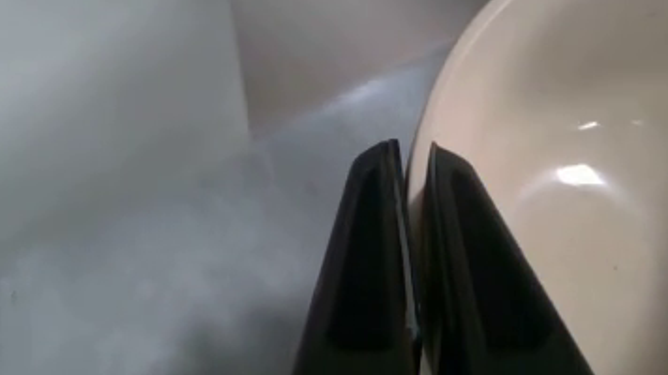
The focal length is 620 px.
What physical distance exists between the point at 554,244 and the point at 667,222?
35 mm

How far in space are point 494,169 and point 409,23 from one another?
1.686 ft

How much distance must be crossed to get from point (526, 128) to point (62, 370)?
2.059 ft

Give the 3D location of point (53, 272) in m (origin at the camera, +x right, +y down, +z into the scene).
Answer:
(-0.298, 0.091, 0.665)

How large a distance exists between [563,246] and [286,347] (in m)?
0.556

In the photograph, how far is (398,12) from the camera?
0.639 m

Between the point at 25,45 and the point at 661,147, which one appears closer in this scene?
the point at 661,147

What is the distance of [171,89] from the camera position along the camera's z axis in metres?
0.392

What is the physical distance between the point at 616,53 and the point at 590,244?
5.2 centimetres

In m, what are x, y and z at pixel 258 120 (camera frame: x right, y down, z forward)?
(-0.073, -0.065, 0.598)

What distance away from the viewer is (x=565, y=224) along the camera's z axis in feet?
0.539

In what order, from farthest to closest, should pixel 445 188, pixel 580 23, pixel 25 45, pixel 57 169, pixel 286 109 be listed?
pixel 286 109
pixel 57 169
pixel 25 45
pixel 580 23
pixel 445 188

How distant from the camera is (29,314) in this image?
0.654 metres

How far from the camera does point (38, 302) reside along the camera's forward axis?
65.7cm

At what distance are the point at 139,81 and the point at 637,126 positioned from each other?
0.281 metres

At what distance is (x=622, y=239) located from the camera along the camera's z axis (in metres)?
0.167

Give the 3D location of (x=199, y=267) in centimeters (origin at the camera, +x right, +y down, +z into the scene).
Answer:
(-14.8, 8.8, 68.7)

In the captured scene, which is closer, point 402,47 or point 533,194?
point 533,194

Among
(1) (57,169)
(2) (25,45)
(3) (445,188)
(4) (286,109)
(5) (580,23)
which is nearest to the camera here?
(3) (445,188)

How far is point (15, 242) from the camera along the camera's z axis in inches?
21.17

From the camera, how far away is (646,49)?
15.0 centimetres

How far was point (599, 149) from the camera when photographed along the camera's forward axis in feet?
0.544
